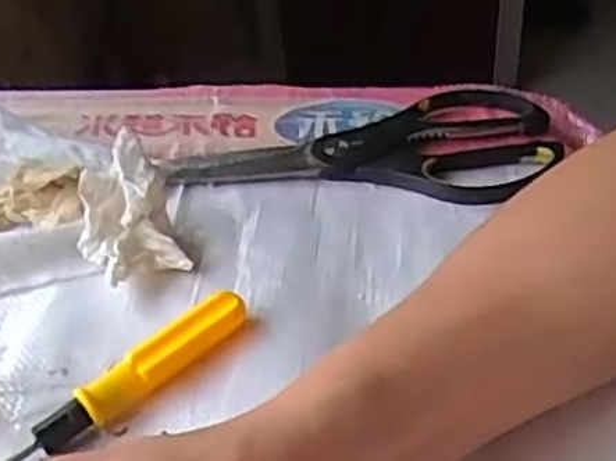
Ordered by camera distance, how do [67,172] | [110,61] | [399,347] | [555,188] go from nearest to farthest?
[399,347] < [555,188] < [67,172] < [110,61]

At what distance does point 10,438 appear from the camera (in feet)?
1.157

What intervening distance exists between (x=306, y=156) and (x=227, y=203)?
0.052 metres

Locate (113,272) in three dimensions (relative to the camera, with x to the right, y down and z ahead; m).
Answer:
(-0.091, 0.020, 0.393)

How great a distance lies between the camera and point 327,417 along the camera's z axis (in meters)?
0.256

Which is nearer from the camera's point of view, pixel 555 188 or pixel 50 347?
pixel 555 188

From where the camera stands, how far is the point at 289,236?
0.423 m

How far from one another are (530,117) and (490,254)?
184mm

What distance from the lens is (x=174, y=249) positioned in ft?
1.348

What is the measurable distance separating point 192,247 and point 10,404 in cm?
11.3

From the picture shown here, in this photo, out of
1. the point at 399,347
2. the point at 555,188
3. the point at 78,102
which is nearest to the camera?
the point at 399,347

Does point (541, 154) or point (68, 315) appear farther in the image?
point (541, 154)

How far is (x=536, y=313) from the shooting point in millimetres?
297

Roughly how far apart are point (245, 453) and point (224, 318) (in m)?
0.133

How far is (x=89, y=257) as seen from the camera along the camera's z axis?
418 mm

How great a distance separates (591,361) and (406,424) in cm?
8.7

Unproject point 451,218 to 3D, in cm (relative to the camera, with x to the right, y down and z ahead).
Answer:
(7.4, -0.6, 42.8)

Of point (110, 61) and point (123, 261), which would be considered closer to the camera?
point (123, 261)

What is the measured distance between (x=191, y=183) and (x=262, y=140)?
0.058 metres

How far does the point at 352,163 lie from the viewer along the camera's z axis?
0.453m

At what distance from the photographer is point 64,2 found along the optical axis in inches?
72.74

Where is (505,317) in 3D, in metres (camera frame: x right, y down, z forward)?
(0.070, 0.031, 0.292)

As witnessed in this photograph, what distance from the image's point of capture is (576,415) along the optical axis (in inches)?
12.87
